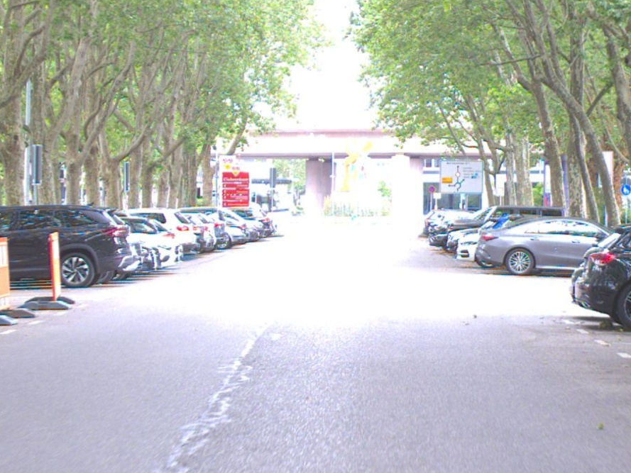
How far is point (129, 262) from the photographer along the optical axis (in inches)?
1876

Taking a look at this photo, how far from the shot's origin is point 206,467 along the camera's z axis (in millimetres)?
14016

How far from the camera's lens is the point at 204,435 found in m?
16.0

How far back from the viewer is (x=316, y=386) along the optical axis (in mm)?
20821

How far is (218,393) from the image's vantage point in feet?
65.4
